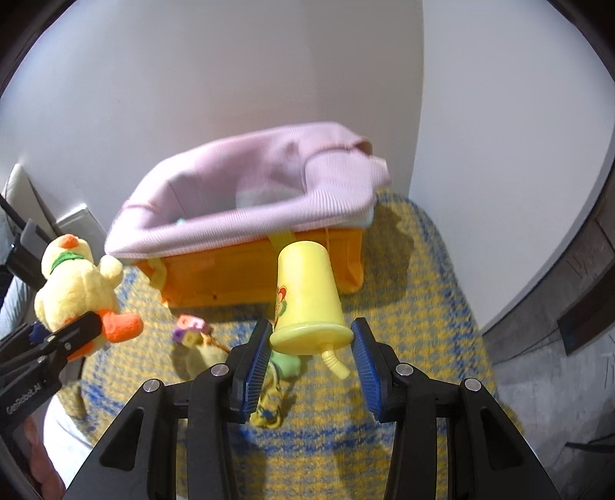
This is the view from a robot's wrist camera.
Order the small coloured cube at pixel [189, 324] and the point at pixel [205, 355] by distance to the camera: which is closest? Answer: the point at pixel [205, 355]
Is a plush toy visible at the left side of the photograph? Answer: Yes, a plush toy is visible at the left side.
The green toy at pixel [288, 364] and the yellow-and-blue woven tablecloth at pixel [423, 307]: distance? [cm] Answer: 17.0 centimetres
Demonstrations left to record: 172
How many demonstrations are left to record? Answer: There are 172 demonstrations left to record.
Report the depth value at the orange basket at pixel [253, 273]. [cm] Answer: 26.2 centimetres
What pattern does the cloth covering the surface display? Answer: Blue and yellow woven checks
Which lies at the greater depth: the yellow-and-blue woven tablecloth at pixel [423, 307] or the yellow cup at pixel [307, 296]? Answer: the yellow-and-blue woven tablecloth
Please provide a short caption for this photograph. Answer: Gripper with a yellow cup near a basket
